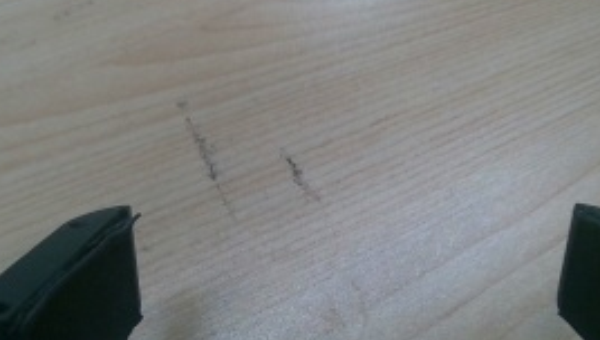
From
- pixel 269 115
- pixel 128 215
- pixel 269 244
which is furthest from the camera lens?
pixel 269 115

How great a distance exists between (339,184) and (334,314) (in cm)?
3.6

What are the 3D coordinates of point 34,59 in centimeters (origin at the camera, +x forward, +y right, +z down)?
(15.7, -8.5, -3.5)

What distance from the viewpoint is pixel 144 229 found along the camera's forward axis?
12.8 cm

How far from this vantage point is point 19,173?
13.6 centimetres

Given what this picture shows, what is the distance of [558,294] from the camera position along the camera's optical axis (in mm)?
113

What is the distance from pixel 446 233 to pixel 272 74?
71 mm

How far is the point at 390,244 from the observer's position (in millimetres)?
126

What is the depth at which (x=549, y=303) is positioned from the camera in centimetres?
11.9

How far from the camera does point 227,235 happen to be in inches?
5.00

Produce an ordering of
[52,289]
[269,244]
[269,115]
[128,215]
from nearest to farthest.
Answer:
[52,289] → [128,215] → [269,244] → [269,115]

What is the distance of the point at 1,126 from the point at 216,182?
6.8 cm

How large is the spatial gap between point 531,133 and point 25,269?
134 mm

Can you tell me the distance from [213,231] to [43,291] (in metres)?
0.065

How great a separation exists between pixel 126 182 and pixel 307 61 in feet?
0.220

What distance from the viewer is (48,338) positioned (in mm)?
64

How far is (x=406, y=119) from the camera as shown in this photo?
0.479 feet

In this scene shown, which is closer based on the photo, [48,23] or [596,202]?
[596,202]

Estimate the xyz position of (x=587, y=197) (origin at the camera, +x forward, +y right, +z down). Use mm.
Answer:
(133, 79, 8)

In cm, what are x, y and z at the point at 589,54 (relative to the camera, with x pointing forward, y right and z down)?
(16.0, 9.4, -3.7)

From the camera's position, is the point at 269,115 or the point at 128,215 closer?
the point at 128,215

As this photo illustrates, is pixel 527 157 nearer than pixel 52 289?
No

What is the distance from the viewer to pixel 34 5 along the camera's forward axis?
16.9 cm
